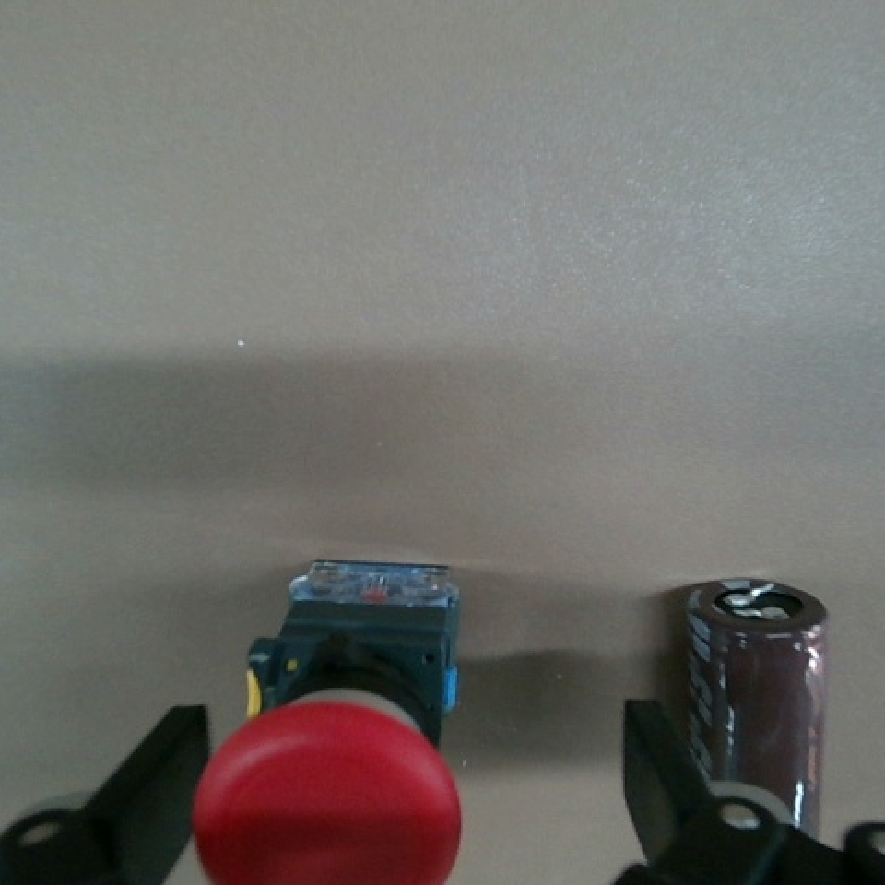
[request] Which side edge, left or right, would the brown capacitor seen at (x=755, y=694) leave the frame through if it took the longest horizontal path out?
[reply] left
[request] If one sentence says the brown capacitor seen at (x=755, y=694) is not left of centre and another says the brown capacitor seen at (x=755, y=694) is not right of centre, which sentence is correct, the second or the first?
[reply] the first
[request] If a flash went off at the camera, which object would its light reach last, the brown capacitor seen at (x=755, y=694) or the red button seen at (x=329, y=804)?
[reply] the brown capacitor
